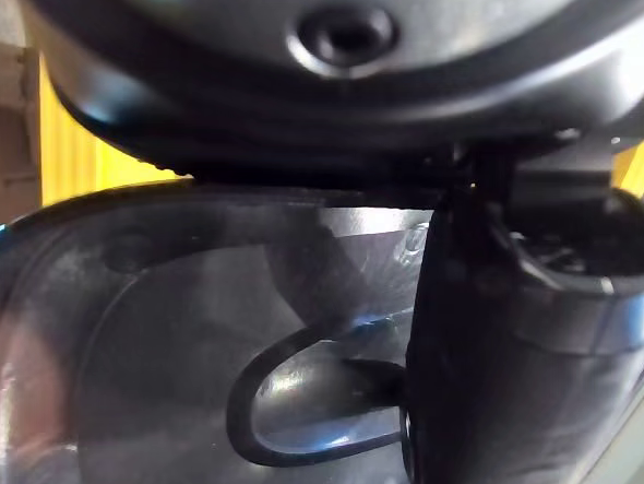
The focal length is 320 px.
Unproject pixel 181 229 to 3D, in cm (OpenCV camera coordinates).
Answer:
(-3.1, -0.3, 7.7)

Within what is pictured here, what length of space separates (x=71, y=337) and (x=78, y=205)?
0.033m

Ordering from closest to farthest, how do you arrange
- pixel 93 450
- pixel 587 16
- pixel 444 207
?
pixel 587 16, pixel 444 207, pixel 93 450

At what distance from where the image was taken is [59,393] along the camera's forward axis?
0.280 ft

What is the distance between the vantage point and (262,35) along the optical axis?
0.042 meters

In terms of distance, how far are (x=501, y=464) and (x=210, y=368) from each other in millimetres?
76

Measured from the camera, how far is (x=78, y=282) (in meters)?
0.078

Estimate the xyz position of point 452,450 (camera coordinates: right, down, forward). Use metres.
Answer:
(0.027, 0.043, 0.064)

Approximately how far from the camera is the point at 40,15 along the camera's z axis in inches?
1.84

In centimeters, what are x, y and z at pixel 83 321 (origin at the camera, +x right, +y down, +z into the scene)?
(-5.7, 1.9, 8.2)

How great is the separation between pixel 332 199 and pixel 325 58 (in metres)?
0.036

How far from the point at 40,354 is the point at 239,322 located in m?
0.045

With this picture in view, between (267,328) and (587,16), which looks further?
(267,328)

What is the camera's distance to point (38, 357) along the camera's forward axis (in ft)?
0.265

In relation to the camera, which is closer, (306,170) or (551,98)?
(551,98)

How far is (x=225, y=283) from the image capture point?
8.6 cm

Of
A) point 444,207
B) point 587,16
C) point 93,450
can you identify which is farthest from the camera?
point 93,450

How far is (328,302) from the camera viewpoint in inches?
3.74

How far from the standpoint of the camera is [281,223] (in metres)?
0.080

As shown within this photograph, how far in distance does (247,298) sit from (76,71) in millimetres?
58

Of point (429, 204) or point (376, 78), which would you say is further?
point (429, 204)

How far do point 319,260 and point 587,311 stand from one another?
0.059m

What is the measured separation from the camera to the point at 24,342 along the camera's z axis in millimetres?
78
